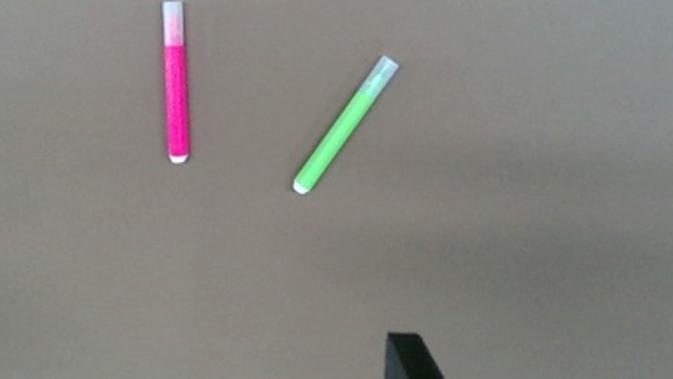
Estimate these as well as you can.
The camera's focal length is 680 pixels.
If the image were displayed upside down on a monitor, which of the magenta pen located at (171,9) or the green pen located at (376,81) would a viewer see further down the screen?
the magenta pen

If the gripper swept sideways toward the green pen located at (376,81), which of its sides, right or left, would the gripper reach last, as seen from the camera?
right

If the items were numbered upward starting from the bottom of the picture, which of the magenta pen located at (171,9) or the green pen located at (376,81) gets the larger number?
the magenta pen

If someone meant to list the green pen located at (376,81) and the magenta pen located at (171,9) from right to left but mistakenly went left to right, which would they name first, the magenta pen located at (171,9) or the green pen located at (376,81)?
the magenta pen

